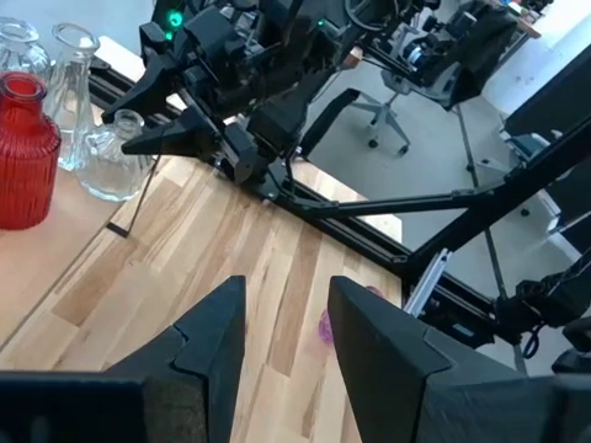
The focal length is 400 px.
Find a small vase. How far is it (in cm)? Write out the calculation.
Position in the image: (111, 172)
Edge pixels: (96, 194), (137, 113)
Apparent size = sqrt((137 - 96)^2 + (194 - 113)^2) = 91 px
Physical size: about 9.1 cm
Depth = focal length * physical size / apparent size = 400 * 9.1 / 91 = 40.0 cm
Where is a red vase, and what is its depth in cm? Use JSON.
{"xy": [15, 135], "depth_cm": 28.3}
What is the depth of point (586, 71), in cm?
396.7
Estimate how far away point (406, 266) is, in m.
0.770
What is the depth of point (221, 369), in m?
0.068
